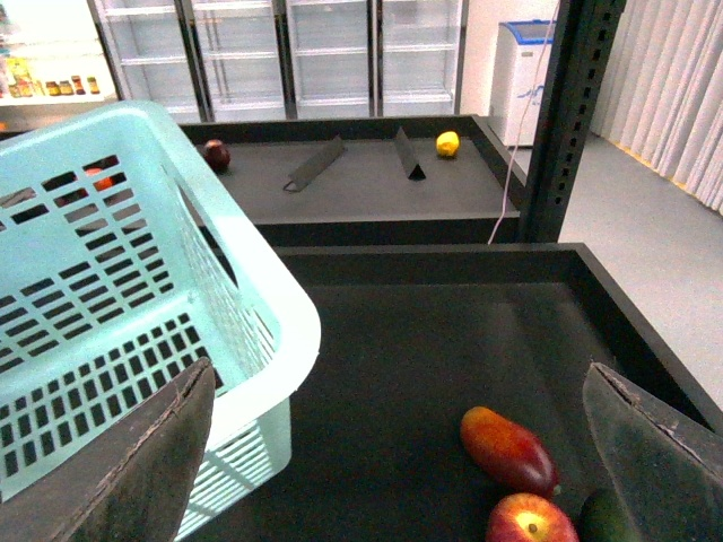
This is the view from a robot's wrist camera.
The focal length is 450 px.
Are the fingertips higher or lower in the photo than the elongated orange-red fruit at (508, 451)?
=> higher
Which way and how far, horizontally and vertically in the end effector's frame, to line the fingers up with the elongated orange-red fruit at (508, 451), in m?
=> right 0.147; down 0.327
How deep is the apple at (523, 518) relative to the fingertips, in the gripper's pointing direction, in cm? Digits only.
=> 16.3
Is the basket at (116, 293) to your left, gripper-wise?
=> yep
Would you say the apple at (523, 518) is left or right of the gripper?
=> right
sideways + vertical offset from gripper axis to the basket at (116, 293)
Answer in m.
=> left 0.234; down 0.149
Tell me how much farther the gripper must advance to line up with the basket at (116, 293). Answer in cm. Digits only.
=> 27.1
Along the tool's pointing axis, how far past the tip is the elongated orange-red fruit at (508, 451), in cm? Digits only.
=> 24.2
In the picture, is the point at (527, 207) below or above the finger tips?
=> above
